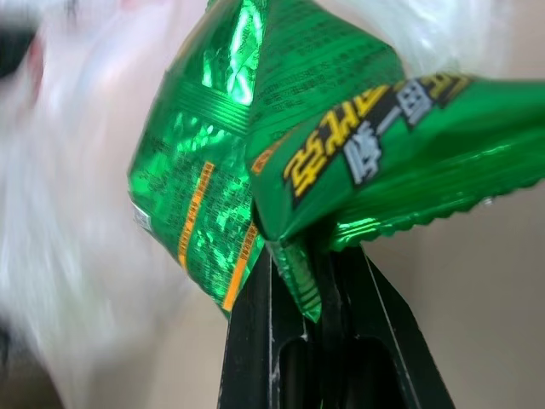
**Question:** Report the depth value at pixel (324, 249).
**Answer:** 0.065 m

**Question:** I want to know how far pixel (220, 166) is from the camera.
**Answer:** 0.104 m

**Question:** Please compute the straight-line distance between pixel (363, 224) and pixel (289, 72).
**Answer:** 0.048 m

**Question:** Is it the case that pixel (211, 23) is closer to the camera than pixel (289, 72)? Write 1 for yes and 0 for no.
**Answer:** 0

